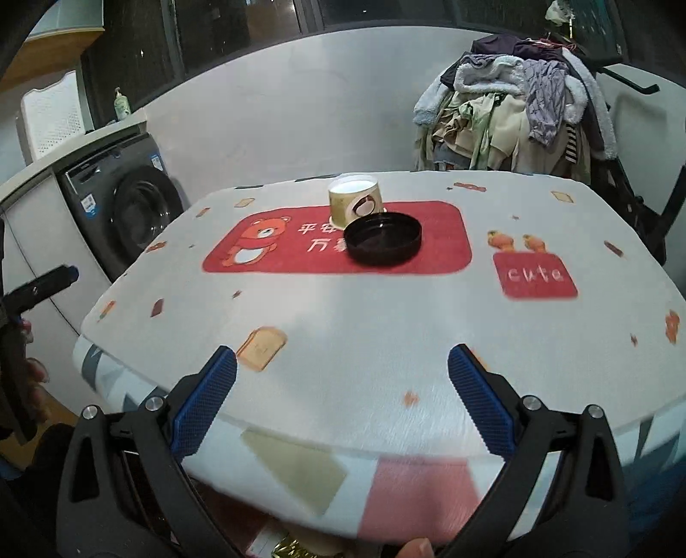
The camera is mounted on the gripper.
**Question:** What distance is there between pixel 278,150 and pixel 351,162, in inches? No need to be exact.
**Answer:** roughly 14 in

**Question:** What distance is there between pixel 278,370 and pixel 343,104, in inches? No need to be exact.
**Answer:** roughly 45 in

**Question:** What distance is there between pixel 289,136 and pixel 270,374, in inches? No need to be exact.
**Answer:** roughly 45 in

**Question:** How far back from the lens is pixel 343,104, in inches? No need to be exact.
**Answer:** Roughly 39 in.

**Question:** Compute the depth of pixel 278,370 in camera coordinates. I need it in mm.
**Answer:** 209 mm, roughly.

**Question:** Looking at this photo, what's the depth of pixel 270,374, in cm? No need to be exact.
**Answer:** About 21 cm from the camera.

